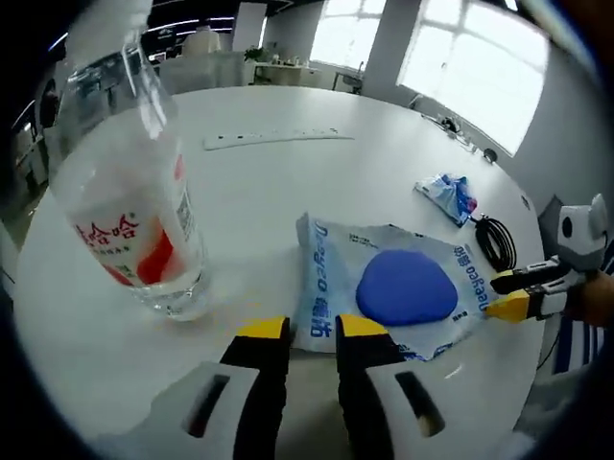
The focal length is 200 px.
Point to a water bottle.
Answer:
[133, 210]

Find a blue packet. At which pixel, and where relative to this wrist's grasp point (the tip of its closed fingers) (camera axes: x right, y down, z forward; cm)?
(448, 195), offset (20.9, -10.0, 13.2)

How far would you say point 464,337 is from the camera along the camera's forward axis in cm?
13.3

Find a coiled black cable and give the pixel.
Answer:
(497, 244)

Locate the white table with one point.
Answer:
(288, 191)

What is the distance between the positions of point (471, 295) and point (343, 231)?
15.8cm

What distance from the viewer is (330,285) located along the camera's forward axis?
0.462ft

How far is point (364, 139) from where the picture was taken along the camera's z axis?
1.313ft

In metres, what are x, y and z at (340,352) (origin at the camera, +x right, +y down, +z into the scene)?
(0.013, 0.061, 0.086)

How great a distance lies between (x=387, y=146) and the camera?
407 millimetres

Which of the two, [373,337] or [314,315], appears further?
[314,315]

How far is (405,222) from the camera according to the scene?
23.2cm

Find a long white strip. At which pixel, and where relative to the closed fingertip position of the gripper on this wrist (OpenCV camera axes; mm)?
(279,139), offset (-53, -200, 192)

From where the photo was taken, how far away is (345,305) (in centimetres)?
13.7

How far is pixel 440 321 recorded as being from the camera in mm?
142

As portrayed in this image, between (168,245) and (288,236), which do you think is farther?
(288,236)

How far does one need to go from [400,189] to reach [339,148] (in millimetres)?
131

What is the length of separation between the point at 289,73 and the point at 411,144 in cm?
321.4

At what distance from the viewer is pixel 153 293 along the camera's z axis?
0.071 meters

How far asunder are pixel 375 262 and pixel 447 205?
0.191m

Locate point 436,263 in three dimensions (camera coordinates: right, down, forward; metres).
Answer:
(0.133, 0.038, 0.185)

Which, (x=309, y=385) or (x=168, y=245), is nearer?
(x=168, y=245)
